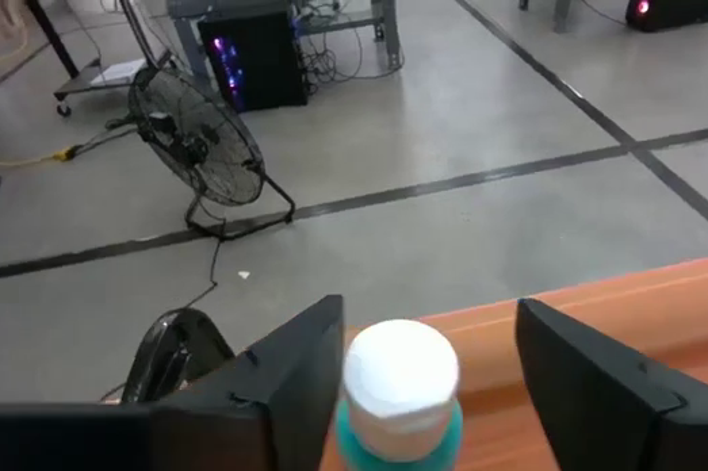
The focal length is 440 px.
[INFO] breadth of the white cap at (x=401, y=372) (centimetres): 2.2
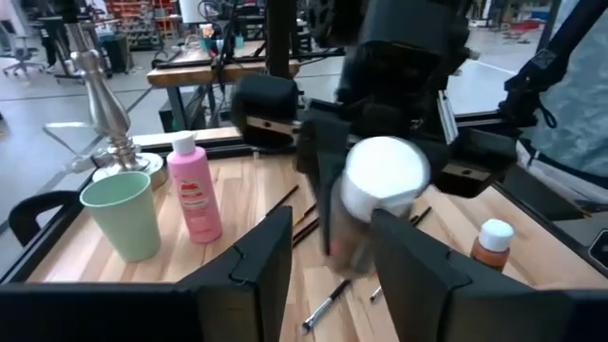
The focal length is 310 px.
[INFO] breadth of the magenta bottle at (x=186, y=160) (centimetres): 4.8
